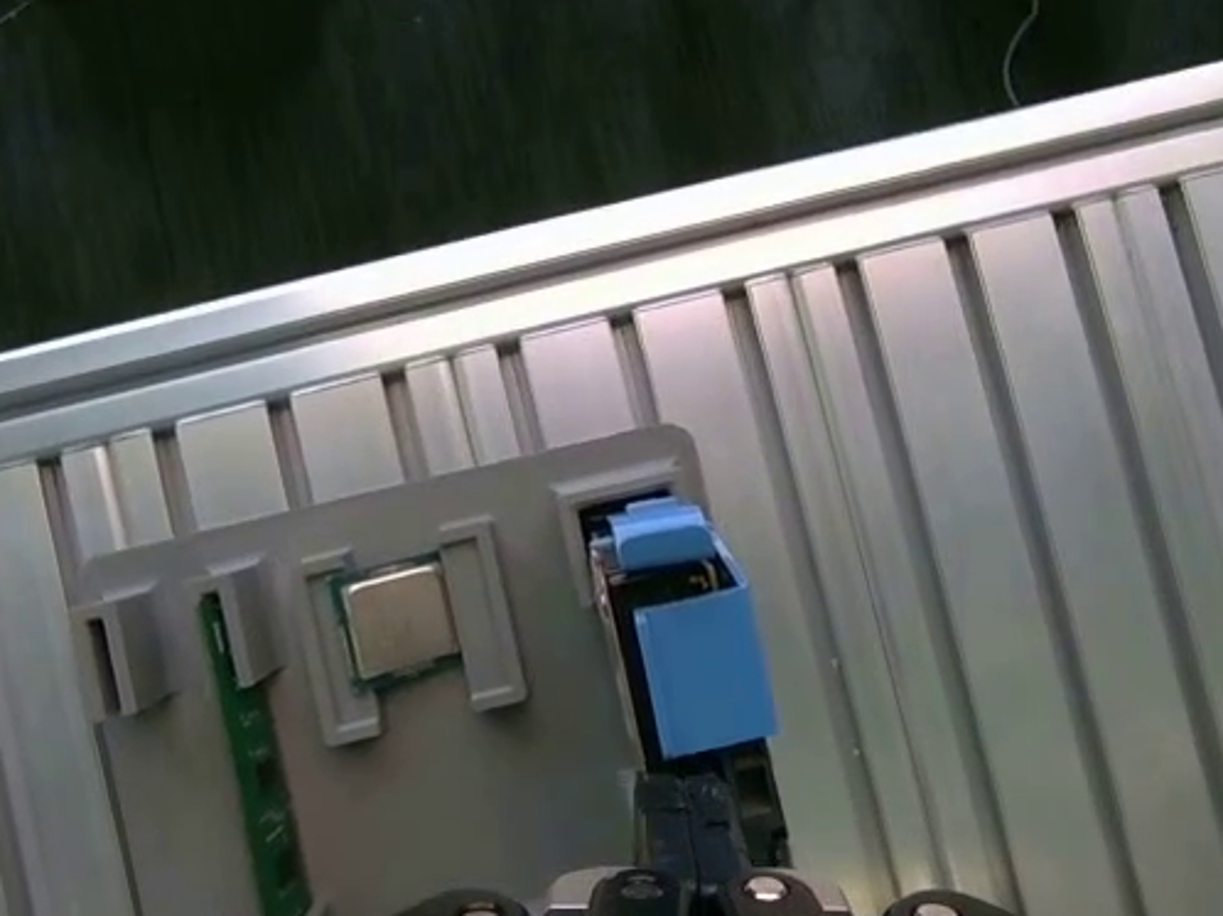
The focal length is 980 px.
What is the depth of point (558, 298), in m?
0.33
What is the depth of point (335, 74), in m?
1.13
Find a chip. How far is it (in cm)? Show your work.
Location: (396, 620)
Opposite edges: (390, 571), (409, 673)
Size in the image = √((409 - 390)² + (673 - 571)²) = 104 px
Physical size ≈ 3.2 cm
Distance from the camera = focal length · physical size / size in the image = 980 · 3.2 / 104 = 30.2 cm
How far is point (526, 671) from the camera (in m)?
0.31
